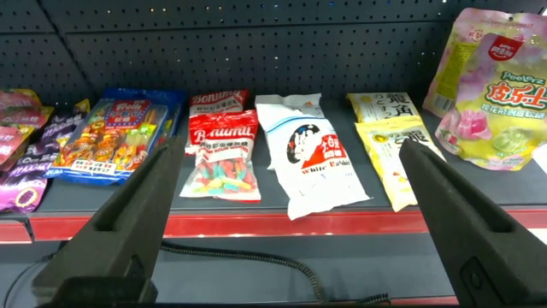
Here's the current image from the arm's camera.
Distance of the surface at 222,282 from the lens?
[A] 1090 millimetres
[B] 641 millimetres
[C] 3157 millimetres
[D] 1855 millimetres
[B]
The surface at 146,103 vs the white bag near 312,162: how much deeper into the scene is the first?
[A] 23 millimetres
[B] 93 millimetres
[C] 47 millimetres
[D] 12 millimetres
[B]
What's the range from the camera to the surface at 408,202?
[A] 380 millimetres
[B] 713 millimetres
[A]
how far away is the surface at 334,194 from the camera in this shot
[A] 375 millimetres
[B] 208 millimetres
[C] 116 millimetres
[A]
